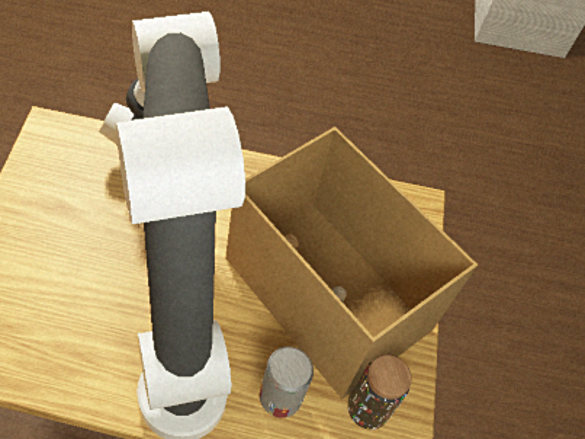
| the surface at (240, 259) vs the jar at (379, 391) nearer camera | the jar at (379, 391) |
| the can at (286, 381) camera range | 106.3 centimeters |
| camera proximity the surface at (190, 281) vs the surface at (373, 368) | the surface at (190, 281) |
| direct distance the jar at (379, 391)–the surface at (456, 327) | 114.4 centimeters |
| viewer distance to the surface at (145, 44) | 101.0 centimeters |
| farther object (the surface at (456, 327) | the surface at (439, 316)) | the surface at (456, 327) |
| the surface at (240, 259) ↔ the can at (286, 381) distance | 24.9 centimeters |
